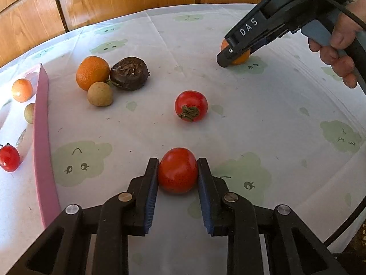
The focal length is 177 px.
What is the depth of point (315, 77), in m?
0.201
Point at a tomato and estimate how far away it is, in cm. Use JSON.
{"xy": [177, 170], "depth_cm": 10.0}
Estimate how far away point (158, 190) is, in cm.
11.3
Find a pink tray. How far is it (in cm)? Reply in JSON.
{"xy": [42, 118], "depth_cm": 14.3}
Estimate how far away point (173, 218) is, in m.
0.099
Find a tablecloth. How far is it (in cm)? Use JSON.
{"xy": [264, 100], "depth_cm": 16.9}
